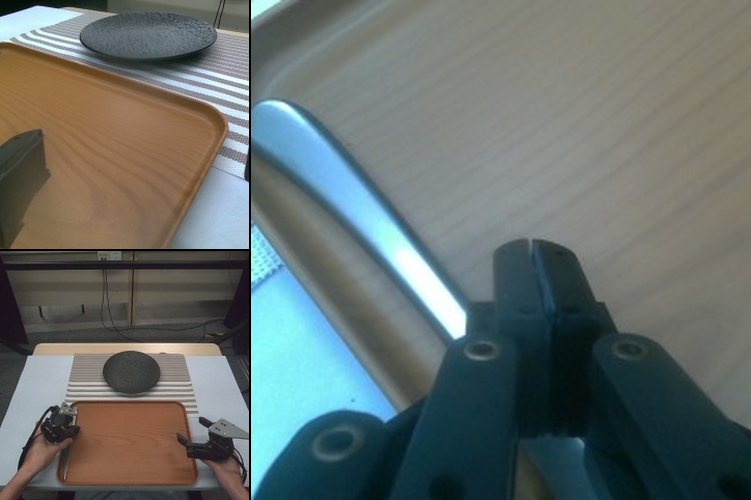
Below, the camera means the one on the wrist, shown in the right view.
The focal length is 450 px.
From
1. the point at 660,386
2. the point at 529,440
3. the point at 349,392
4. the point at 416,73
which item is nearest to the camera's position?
the point at 660,386

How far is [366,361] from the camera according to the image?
0.102 m

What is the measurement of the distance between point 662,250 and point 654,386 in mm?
64

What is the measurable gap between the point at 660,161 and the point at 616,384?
83 millimetres

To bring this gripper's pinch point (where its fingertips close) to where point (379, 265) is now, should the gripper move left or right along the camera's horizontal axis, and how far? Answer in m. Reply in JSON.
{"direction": "left", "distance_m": 0.038}

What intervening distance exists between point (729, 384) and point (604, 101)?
0.084 metres

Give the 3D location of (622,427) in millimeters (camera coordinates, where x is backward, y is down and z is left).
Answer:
(-61, 24, -16)

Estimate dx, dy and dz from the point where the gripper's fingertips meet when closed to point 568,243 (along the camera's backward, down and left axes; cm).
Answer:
(-0.8, -1.0, -1.2)

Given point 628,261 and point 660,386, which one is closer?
point 660,386

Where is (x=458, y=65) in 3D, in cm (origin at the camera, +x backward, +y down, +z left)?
(-13.5, -5.5, 1.3)

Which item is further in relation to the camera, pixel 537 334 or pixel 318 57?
pixel 318 57

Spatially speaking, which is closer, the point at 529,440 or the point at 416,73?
the point at 529,440

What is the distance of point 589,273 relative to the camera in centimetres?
12.0

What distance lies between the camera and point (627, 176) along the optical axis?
12.7cm

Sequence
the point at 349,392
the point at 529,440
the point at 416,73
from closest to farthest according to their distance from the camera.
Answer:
the point at 529,440, the point at 349,392, the point at 416,73

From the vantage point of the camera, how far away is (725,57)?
138 millimetres

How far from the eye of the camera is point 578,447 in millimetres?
89

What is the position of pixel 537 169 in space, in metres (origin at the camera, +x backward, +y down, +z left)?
(-0.127, -0.022, -0.010)

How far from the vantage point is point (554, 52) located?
0.137 metres

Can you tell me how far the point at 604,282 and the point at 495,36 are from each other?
0.267 ft

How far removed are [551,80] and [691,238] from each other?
6.1cm

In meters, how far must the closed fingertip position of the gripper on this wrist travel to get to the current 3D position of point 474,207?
0.025

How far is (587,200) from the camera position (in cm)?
12.5

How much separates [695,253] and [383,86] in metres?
0.100

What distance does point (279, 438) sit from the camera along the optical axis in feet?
0.356

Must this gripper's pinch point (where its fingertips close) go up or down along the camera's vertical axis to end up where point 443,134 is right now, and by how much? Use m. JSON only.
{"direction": "up", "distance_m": 0.041}

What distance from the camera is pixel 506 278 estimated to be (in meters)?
0.088
